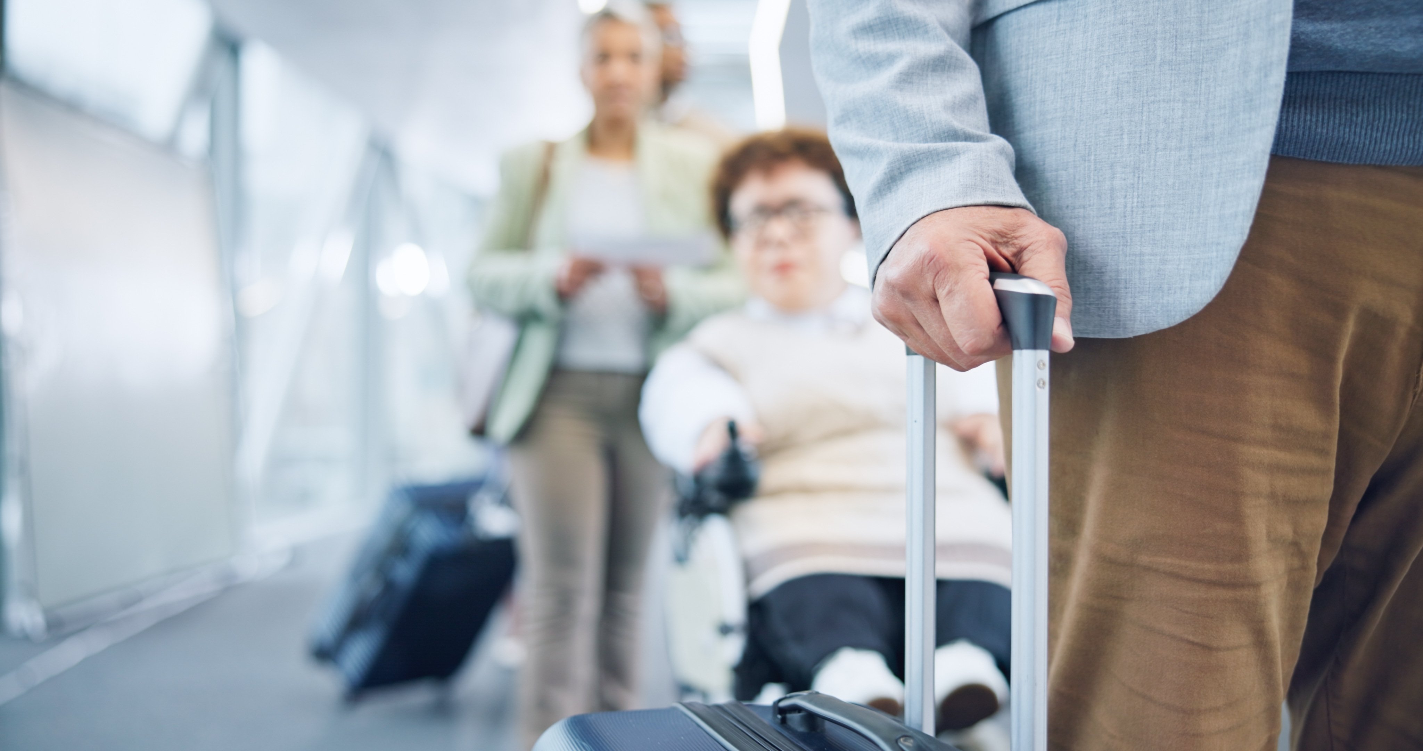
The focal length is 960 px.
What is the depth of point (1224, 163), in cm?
60.9
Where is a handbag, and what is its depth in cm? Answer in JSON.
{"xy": [495, 332], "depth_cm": 148.8}
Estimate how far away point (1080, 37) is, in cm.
64.5
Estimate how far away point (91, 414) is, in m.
2.19
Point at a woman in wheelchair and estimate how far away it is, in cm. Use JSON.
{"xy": [833, 455], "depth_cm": 120.6}
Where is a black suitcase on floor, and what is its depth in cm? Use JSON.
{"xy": [419, 586], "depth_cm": 173.1}
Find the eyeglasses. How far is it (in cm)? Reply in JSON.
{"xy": [784, 211], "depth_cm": 136.2}
